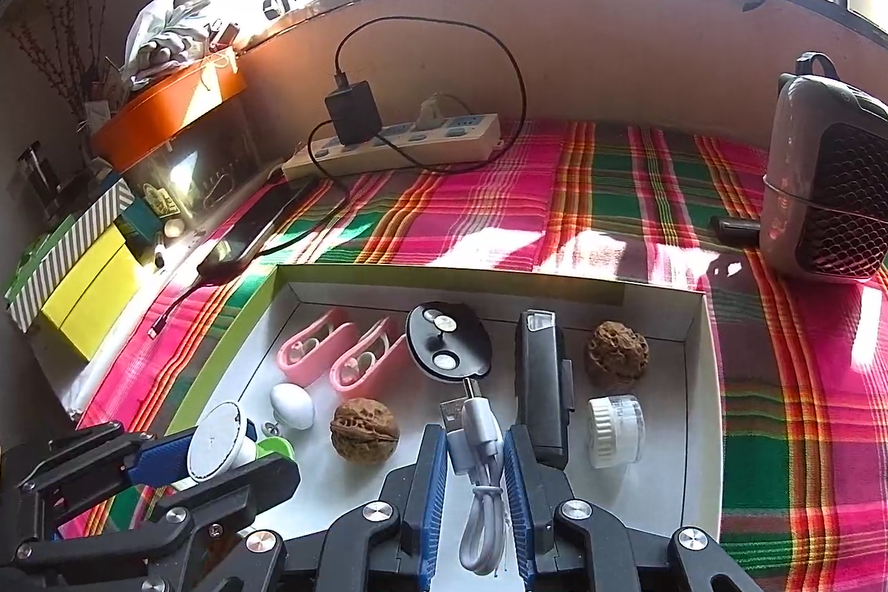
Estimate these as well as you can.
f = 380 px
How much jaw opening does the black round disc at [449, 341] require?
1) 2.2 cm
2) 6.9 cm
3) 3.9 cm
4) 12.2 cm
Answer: 3
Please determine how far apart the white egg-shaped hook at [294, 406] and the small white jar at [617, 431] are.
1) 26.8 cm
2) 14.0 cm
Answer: 2
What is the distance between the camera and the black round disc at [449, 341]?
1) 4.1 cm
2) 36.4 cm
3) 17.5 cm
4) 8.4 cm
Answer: 3
